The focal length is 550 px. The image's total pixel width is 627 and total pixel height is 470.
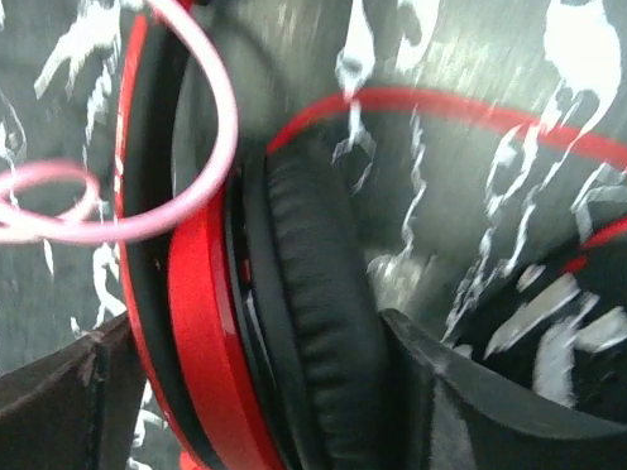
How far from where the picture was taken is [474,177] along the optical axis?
6.73 inches

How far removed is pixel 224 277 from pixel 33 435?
2.01 inches

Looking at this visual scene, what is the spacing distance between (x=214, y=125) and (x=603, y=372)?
0.410ft

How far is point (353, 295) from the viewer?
0.12 metres

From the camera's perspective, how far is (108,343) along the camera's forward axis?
0.359ft

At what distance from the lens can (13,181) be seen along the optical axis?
0.18m

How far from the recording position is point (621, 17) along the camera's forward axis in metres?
0.15

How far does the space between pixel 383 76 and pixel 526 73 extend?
0.04 m

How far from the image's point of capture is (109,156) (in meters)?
0.17

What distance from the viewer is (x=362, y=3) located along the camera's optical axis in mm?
156

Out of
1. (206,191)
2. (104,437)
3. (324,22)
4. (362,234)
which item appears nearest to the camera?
(104,437)

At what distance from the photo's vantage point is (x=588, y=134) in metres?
0.17

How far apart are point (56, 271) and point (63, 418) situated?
12.2 cm

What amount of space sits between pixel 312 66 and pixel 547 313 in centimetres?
9.6

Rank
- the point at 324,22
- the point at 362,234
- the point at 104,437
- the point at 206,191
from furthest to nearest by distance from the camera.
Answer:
the point at 362,234 → the point at 324,22 → the point at 206,191 → the point at 104,437

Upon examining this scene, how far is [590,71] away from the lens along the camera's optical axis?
6.25 inches

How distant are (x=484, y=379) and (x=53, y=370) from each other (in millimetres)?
74

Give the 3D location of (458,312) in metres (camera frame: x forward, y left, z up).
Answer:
(0.187, -0.049, -0.026)

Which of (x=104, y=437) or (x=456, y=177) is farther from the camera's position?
(x=456, y=177)

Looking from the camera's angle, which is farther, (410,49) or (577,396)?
(410,49)

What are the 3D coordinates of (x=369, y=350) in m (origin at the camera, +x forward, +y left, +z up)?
(0.113, -0.011, -0.024)

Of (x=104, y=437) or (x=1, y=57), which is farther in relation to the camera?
(x=1, y=57)

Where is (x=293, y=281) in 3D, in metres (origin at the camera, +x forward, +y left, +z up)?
(0.114, 0.004, -0.010)
